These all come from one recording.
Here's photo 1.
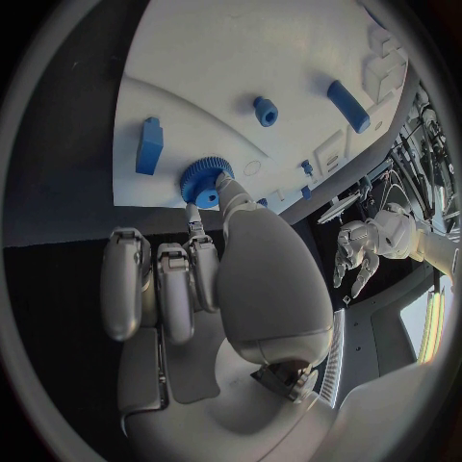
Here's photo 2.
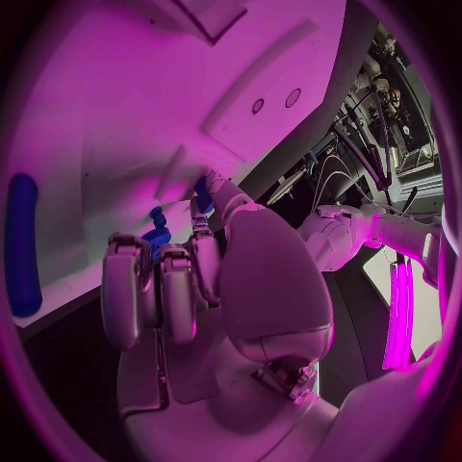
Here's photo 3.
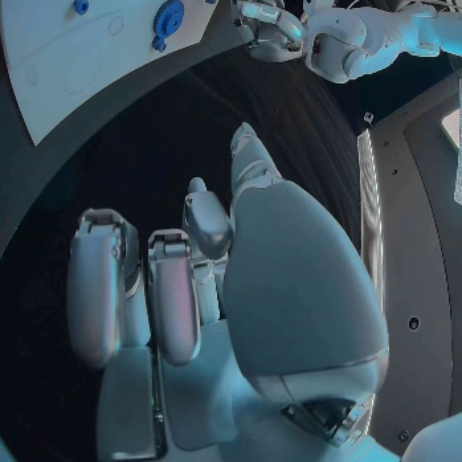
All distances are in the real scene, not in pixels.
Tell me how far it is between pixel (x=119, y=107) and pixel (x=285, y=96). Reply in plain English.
I get 124.0cm.
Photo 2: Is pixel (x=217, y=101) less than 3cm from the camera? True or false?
False
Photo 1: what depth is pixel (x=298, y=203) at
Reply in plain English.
I'd estimate 37.3cm.
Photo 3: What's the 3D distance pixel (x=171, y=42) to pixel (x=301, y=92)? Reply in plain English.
Approximately 153.4cm.
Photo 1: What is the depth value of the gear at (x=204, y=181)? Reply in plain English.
Looks like 12.4cm.
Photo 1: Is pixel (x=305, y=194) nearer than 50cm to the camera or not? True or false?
True
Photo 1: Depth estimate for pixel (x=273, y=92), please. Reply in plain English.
Roughly 6.8cm.
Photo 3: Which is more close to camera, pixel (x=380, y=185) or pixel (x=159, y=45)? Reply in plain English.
Pretty sure it's pixel (x=159, y=45).
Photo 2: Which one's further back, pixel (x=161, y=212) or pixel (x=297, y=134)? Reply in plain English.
Pixel (x=297, y=134) is farther.
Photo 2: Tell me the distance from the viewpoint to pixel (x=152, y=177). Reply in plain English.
It's about 8.9cm away.
